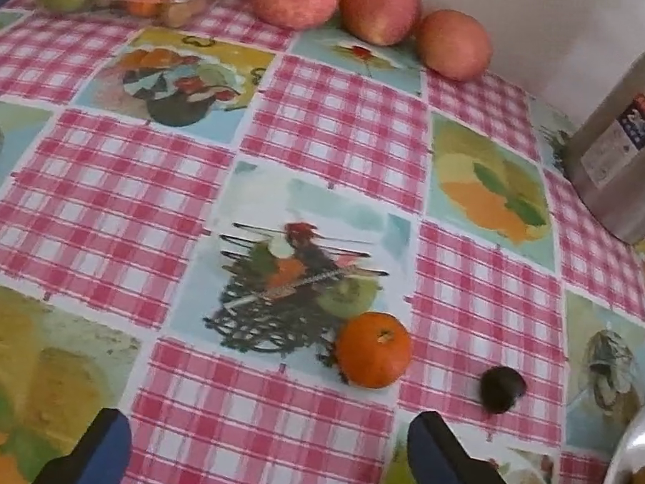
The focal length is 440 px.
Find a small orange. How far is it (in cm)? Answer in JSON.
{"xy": [373, 345], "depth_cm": 19.4}
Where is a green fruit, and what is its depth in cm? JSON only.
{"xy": [350, 297], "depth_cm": 23.5}
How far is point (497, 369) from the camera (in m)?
0.22
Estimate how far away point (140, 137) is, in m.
0.26
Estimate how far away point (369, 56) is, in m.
0.35
